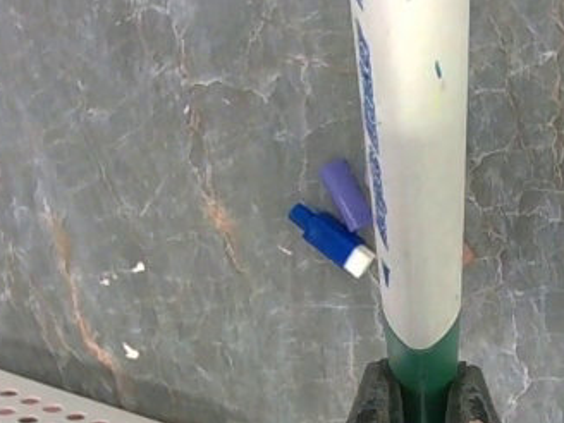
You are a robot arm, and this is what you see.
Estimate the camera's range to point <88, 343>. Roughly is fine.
42 cm from the camera.
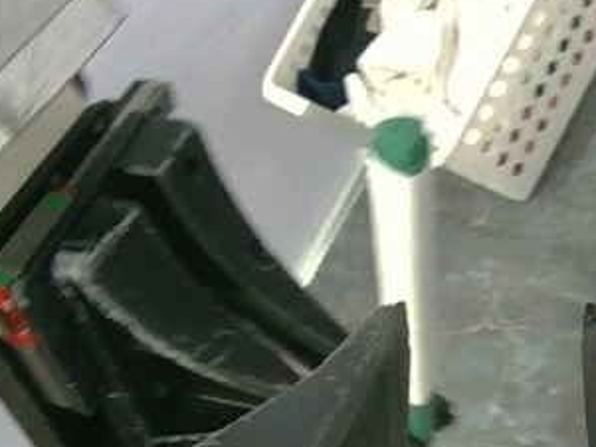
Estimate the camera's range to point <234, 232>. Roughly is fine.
23 cm from the camera.
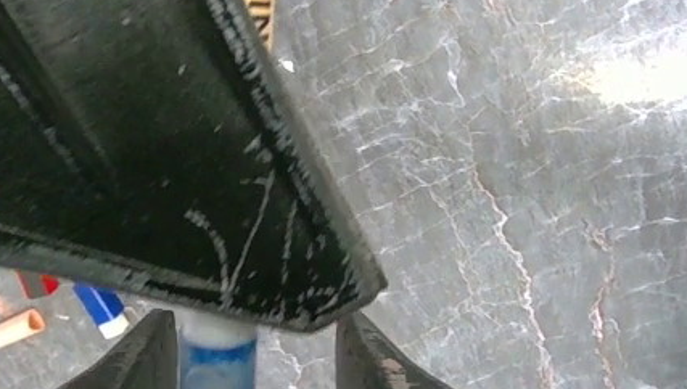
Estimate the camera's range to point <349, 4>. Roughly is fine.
27 cm from the camera.
